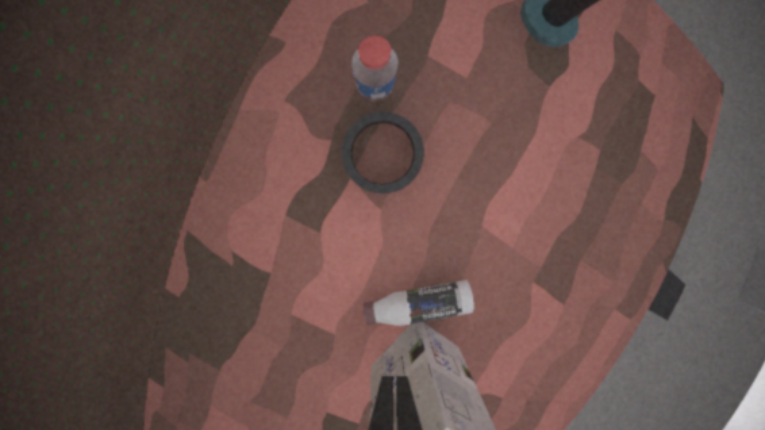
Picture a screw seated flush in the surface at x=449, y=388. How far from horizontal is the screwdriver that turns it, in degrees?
approximately 0°
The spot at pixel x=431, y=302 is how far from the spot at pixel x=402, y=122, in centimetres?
approximately 22.0cm
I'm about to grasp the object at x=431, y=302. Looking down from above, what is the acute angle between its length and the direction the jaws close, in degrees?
approximately 8°
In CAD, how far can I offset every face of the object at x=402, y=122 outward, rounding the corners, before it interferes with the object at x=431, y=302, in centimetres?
approximately 12.6cm
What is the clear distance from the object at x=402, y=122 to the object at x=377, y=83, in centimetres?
approximately 1.9cm
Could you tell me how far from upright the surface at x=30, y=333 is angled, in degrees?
approximately 0°
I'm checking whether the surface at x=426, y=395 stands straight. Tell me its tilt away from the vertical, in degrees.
approximately 0°
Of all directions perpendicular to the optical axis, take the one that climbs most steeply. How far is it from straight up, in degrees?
approximately 82°
